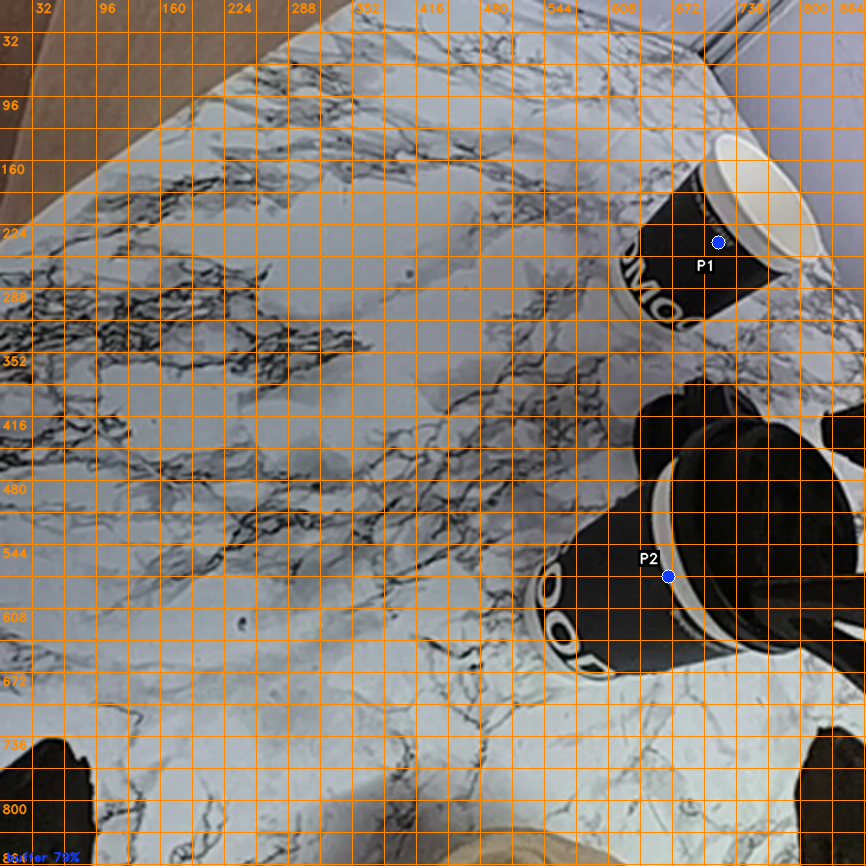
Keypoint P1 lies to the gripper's right.
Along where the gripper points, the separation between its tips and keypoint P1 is 36.3 centimeters.
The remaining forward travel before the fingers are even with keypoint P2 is 15.0 centimeters.
